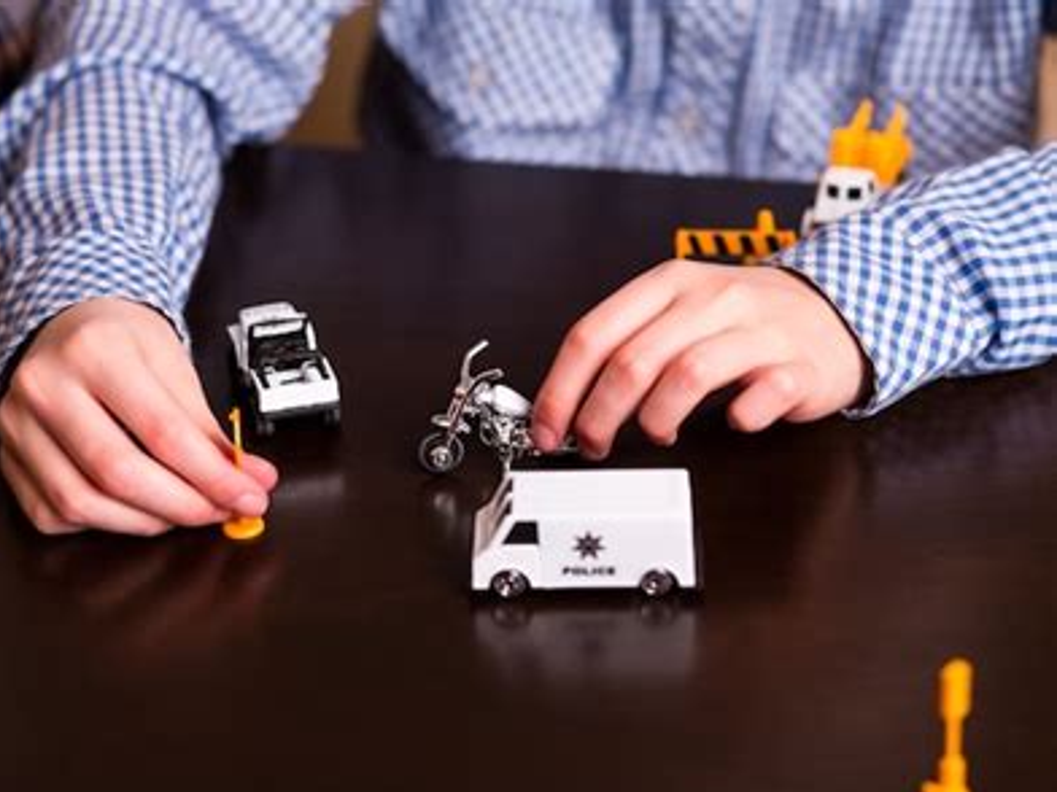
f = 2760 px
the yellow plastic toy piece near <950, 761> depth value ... 76.1 cm.
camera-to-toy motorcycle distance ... 93.2 cm.
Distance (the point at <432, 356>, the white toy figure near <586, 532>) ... 17.9 cm.
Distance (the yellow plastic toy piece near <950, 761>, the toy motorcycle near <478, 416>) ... 23.3 cm.
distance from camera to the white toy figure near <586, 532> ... 83.6 cm.
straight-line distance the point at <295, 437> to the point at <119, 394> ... 6.9 cm.
